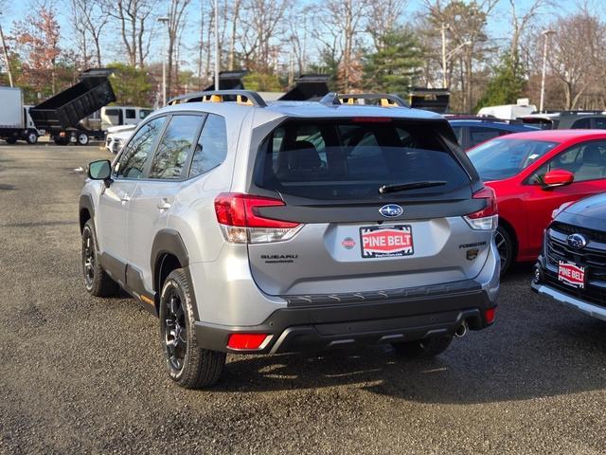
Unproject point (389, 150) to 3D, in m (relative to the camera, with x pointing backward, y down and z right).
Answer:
(-3.77, -0.46, 0.51)

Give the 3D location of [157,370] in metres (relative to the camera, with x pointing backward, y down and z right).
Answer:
(-4.30, 0.96, -0.98)

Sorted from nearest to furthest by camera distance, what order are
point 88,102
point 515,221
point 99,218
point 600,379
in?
point 600,379
point 99,218
point 515,221
point 88,102

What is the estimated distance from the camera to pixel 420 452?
10.8ft

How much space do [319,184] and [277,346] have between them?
89 centimetres

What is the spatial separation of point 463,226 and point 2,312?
4035 millimetres

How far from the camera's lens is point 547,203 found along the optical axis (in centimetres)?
682

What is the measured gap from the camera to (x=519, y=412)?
3746 mm

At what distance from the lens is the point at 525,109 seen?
3197 cm

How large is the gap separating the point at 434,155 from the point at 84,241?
3.77m

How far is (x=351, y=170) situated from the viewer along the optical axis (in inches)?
142

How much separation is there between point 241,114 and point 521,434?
2360mm

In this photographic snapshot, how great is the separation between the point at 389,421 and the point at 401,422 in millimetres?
64

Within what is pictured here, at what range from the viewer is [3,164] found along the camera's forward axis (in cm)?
2236

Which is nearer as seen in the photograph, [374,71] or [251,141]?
[251,141]

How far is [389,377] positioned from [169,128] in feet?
7.60

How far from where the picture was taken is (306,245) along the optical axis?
3.30 meters

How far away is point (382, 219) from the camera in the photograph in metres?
3.43

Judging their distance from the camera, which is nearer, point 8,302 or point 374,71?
point 8,302

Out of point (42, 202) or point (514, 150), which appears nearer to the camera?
point (514, 150)

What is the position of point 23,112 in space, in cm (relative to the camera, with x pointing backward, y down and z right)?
(-3744, -675, -1643)

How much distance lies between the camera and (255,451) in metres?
3.27

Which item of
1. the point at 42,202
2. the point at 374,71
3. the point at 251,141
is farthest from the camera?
the point at 374,71
